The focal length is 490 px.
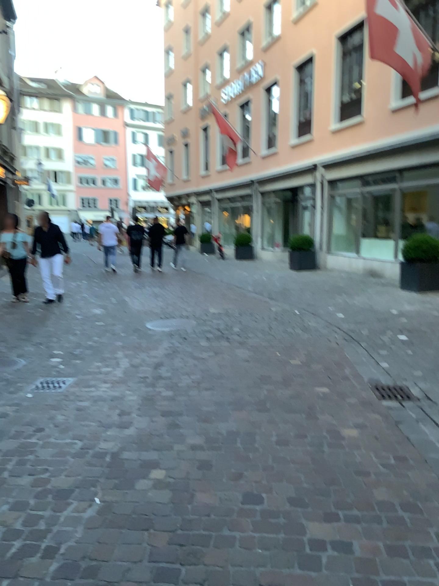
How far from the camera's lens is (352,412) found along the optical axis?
3559 mm

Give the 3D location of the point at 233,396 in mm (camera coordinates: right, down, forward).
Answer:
(115, 862, 3830)

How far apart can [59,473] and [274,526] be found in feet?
3.95

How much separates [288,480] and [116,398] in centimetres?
169

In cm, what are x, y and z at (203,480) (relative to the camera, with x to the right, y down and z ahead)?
(-8, 102, 255)

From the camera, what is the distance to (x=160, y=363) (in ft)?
15.2

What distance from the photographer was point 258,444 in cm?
299

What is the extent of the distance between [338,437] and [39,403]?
7.35 ft

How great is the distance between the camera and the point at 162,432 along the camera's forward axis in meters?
3.13

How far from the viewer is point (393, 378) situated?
4312 mm

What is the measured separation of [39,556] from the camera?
1.93 m

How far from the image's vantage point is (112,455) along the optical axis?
2812mm

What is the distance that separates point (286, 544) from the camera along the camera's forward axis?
1984 millimetres

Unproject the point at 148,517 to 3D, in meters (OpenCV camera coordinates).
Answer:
(-0.32, 1.05, 2.21)

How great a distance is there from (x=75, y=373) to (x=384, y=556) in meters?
3.25

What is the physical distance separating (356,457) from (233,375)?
1.63 metres

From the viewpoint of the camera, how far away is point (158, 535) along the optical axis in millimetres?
2062
